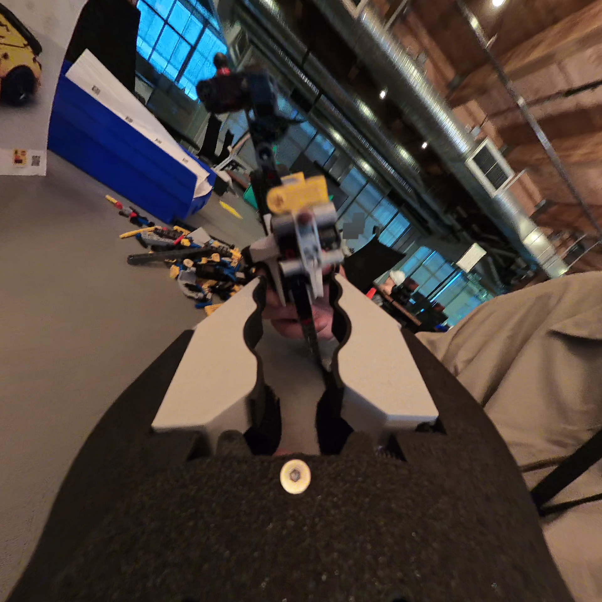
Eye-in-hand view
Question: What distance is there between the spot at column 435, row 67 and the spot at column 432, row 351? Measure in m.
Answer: 4.609 metres

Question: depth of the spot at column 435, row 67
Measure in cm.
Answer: 337.1 centimetres

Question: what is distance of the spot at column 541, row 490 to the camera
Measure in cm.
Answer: 23.6 centimetres

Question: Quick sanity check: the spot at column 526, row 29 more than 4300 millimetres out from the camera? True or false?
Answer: False

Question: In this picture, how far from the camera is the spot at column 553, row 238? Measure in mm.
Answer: 4055 millimetres

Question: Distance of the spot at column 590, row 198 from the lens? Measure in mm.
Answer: 3367 millimetres

